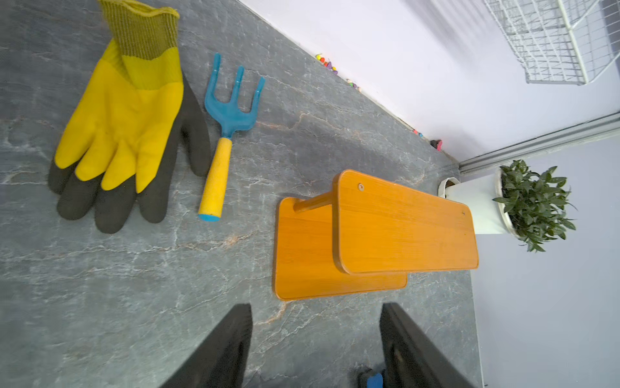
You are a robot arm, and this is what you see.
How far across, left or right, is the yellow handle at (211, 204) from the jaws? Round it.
12 centimeters to the left.
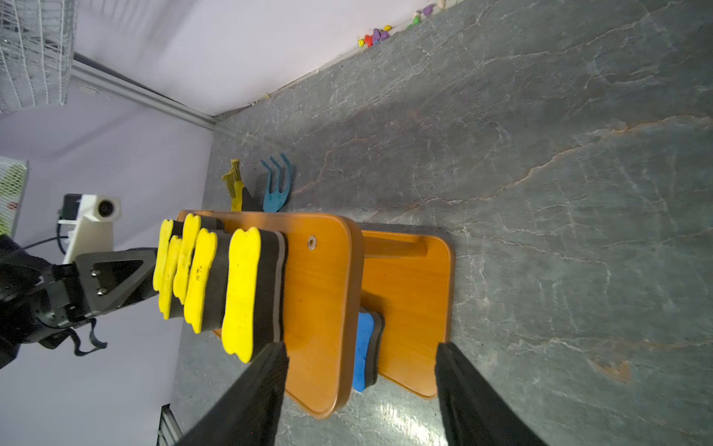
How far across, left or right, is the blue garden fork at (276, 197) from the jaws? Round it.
15 centimeters to the left.
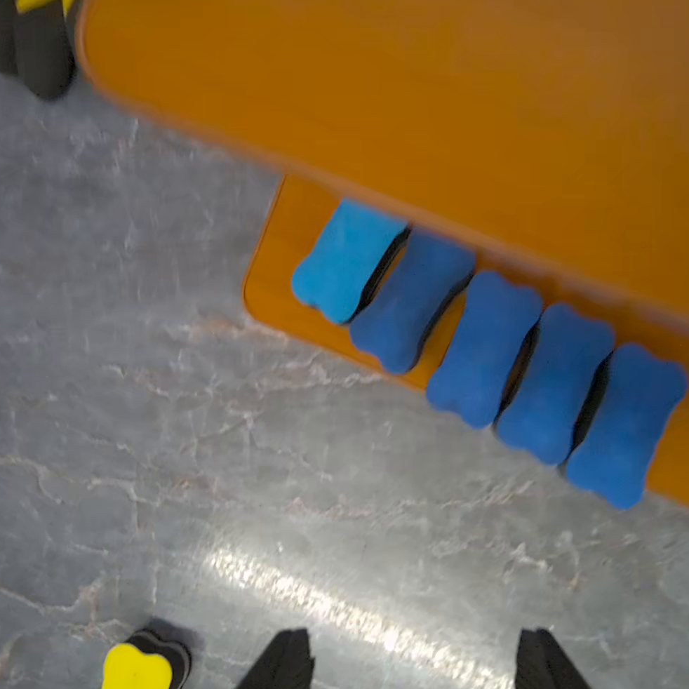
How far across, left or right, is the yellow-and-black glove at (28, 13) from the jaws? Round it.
22 centimeters to the left.
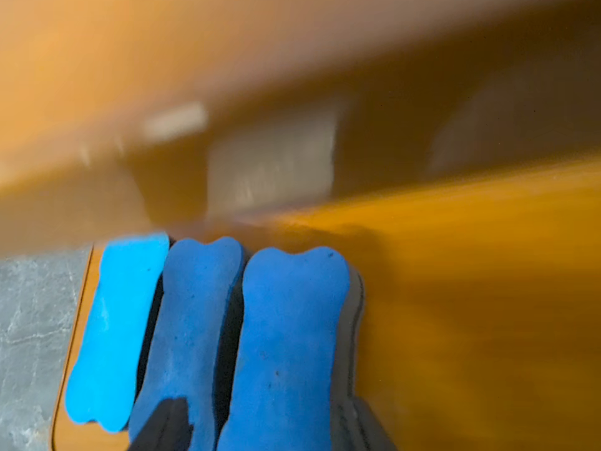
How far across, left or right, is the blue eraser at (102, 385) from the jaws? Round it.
6 centimeters to the left.
